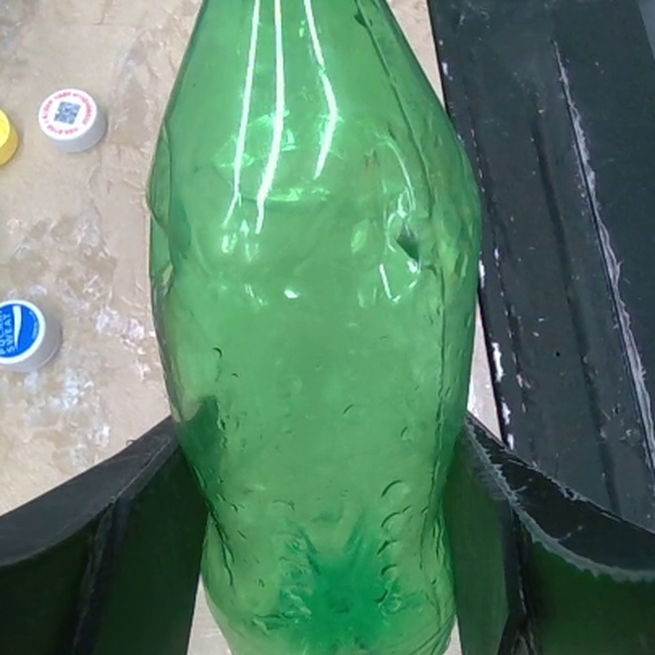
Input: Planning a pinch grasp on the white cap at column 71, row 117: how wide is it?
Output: 1.2 inches
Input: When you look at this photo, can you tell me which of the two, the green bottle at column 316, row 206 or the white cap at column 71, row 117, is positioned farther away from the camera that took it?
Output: the white cap
